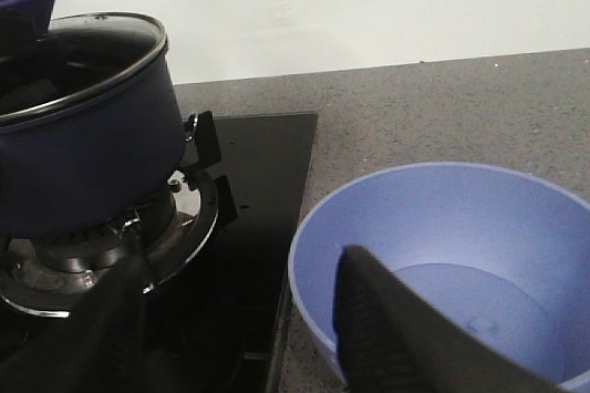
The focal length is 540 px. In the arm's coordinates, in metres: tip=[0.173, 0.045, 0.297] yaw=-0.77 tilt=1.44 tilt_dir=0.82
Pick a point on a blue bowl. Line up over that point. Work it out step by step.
Blue bowl: pixel (486, 241)
Going straight down, the gripper lands: below the picture
Gap right in the picture ≈ 0.117 m
Gap up in the picture ≈ 0.157 m
Picture right, in the arm's axes = (cos(yaw), sin(yaw)) = (cos(-0.77), sin(-0.77)) = (0.718, -0.696)
Picture up, in the arm's axes = (-sin(yaw), cos(yaw)) = (0.696, 0.718)
Move = gap right * picture right + gap up * picture up = 0.117 * (0.718, -0.696) + 0.157 * (0.696, 0.718) = (0.193, 0.031) m
Goal = tip + move = (0.173, 0.045) + (0.193, 0.031) = (0.366, 0.076) m
Length of the move = sqrt(0.193^2 + 0.031^2) = 0.195 m
Lined up already (within 0.02 m)? 0.195 >= 0.02, so no
